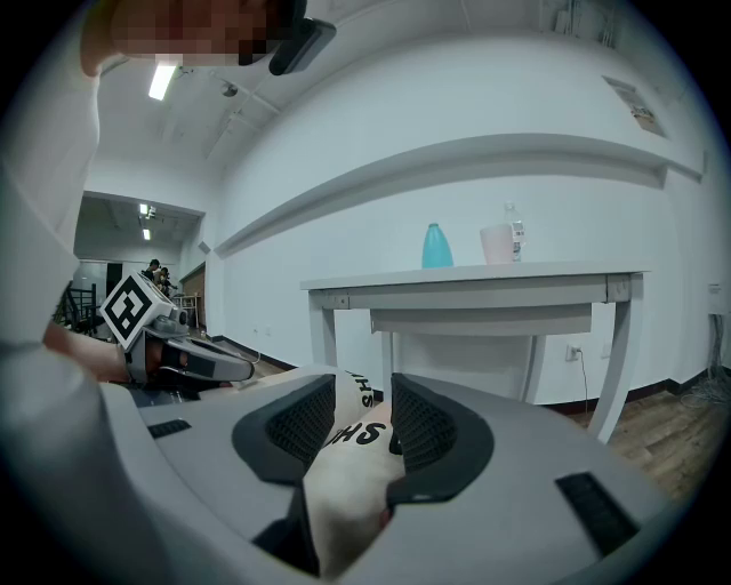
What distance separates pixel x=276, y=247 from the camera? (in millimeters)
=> 1569
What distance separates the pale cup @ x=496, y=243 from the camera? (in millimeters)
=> 335
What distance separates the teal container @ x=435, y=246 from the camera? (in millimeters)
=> 416
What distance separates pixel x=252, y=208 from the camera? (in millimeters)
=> 1600
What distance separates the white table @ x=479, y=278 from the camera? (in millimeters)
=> 253
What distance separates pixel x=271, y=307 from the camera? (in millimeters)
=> 1599
